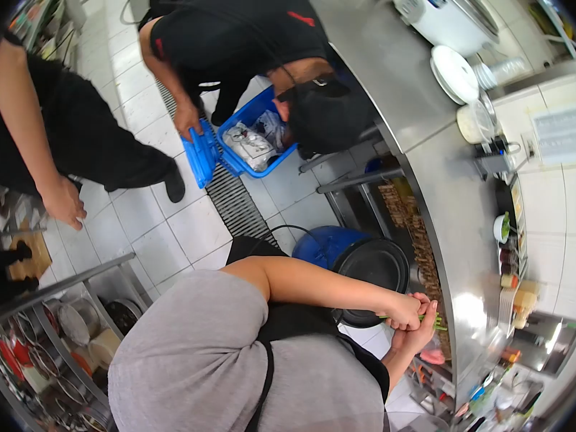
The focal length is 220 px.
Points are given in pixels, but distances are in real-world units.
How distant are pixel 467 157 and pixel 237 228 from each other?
120.5cm

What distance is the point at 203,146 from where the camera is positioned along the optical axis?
2.138ft

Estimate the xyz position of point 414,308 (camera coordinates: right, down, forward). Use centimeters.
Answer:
(20.2, 14.8, 29.0)

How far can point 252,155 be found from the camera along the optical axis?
0.860 m

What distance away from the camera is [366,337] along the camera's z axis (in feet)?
4.954

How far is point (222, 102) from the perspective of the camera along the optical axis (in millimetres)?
1023

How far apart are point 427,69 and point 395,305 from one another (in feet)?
2.513

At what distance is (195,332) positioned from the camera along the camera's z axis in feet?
0.468

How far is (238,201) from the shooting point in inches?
50.33

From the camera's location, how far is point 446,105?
1.732ft

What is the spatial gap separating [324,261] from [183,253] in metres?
0.842

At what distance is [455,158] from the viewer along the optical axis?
0.611 meters

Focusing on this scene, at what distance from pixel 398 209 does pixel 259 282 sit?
605mm

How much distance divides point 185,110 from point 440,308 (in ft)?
3.687

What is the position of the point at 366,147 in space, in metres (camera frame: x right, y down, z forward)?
(0.565, -0.488, 1.467)

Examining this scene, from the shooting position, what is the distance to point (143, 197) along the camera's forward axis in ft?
3.729

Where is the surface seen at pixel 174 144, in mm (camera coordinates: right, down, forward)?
(-689, -435, 1173)
